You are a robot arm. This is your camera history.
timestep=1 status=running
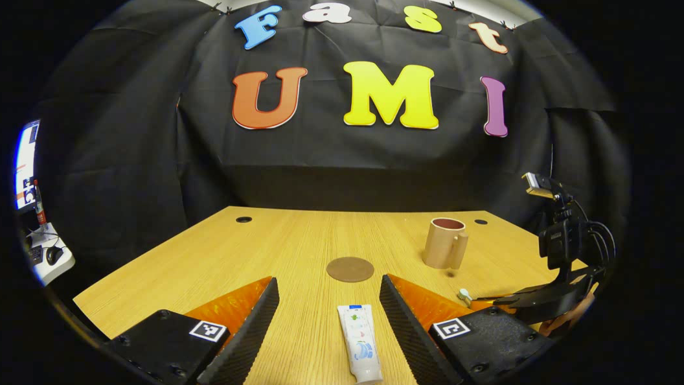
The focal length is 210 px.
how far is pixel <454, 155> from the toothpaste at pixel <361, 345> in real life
I get 73.1 cm.

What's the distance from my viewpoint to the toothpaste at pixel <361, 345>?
Maybe 18.1 cm.

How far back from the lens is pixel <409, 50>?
The camera is 60.9 cm from pixel <409, 50>.

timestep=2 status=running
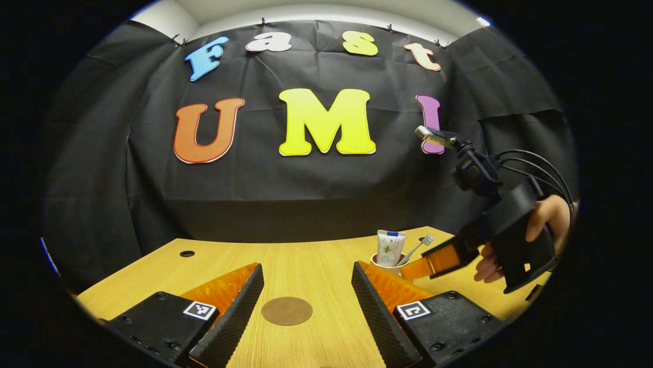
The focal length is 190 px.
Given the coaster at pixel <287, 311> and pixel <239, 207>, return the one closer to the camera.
The coaster at pixel <287, 311>.

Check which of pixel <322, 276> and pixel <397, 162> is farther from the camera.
Pixel <397, 162> is more distant.

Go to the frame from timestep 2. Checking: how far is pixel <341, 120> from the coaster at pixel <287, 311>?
About 65.9 cm.

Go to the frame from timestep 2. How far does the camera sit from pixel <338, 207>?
About 63.6 cm from the camera.

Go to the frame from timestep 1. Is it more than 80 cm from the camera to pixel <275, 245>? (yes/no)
no

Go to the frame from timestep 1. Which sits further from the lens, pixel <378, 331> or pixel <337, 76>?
Pixel <337, 76> is further.

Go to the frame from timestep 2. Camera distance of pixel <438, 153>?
Estimated at 66.1 cm.

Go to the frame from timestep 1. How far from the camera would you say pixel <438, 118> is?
The depth is 66.0 cm.

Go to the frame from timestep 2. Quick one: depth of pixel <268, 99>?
It's about 60.2 cm away.

